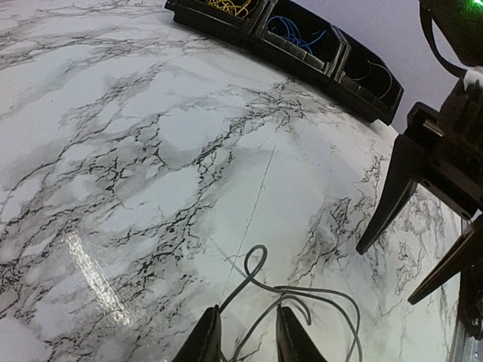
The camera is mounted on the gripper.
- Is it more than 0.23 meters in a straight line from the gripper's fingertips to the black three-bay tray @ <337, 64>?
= yep
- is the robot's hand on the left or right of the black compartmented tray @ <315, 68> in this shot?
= left
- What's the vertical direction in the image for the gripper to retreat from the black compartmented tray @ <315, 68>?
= down
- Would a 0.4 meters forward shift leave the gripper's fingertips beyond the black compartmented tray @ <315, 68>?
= yep
